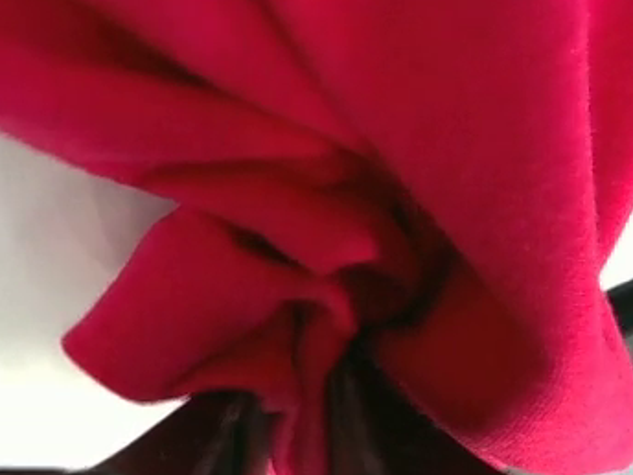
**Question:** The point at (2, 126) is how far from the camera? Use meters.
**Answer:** Around 0.092 meters

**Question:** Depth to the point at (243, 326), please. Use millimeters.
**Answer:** Around 116 millimeters

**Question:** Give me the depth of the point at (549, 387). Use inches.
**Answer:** Around 4.6 inches

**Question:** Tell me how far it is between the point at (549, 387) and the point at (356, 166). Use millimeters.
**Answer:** Around 47 millimeters

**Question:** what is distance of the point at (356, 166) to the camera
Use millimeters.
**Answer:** Around 116 millimeters

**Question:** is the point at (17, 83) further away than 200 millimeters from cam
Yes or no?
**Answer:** No

